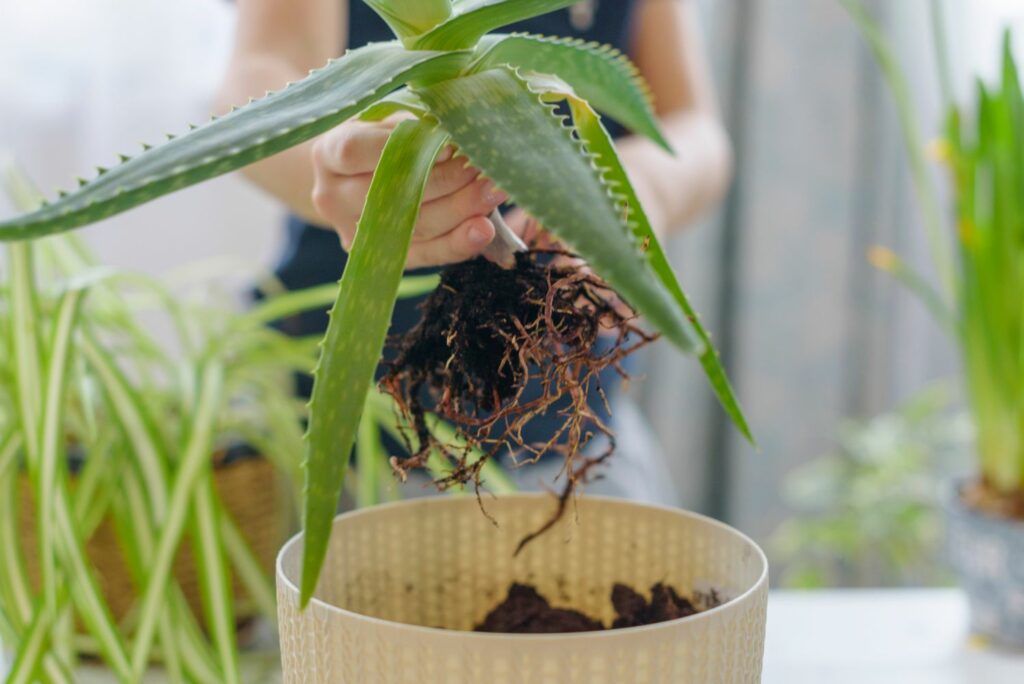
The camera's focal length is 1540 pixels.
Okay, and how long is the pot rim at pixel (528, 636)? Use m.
I'd say 0.180 m.

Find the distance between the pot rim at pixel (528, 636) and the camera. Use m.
0.551 m or so.

